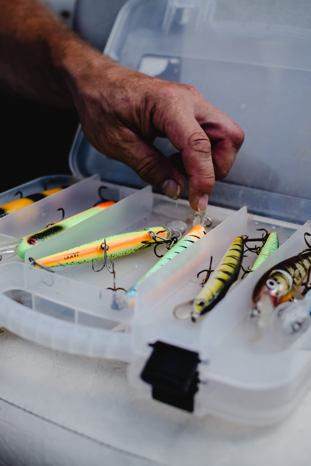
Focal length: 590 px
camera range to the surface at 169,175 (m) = 0.508
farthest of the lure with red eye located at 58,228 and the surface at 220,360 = lure with red eye located at 58,228
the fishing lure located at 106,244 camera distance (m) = 0.447
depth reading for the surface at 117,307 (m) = 0.367
